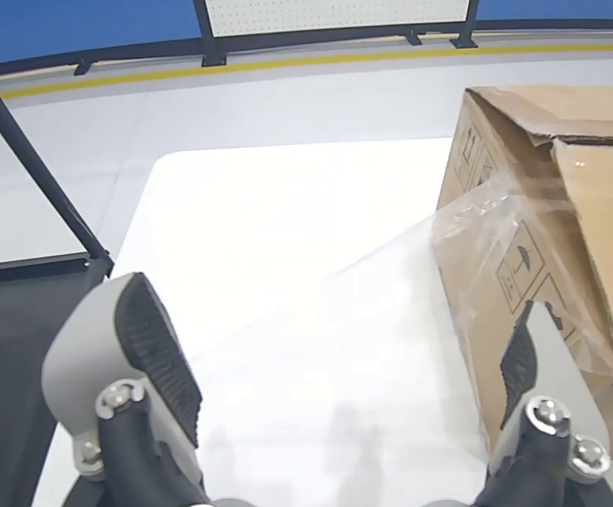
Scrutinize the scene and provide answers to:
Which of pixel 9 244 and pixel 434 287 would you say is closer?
pixel 434 287

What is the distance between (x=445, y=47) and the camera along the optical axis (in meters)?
2.20

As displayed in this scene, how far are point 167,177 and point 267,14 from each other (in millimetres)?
2019

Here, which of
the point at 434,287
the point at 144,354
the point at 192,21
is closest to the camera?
the point at 144,354

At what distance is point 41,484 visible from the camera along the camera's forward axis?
0.872ft

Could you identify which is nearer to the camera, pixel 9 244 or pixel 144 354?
pixel 144 354

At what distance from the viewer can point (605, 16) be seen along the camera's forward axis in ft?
7.13

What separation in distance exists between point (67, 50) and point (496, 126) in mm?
2621

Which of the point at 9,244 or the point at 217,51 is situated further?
the point at 217,51

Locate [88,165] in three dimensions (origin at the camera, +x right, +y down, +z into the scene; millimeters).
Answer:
(-928, -374, 1679)

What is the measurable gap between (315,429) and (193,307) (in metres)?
0.17

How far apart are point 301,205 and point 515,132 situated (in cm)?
25.8

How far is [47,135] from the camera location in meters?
1.88

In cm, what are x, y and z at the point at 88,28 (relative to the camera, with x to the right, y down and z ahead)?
(-115.8, -119.1, 211.5)

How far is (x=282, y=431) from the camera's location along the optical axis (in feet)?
0.93

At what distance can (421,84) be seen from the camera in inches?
75.75

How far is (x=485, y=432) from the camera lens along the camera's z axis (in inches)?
10.29

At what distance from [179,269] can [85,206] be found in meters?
1.30

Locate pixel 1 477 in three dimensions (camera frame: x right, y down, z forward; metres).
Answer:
(-0.381, 0.277, 0.453)

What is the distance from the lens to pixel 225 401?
30.3cm

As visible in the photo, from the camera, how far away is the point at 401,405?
0.29 metres

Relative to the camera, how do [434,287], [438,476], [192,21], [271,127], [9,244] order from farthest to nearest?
1. [192,21]
2. [271,127]
3. [9,244]
4. [434,287]
5. [438,476]

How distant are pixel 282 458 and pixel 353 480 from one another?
5.5 cm
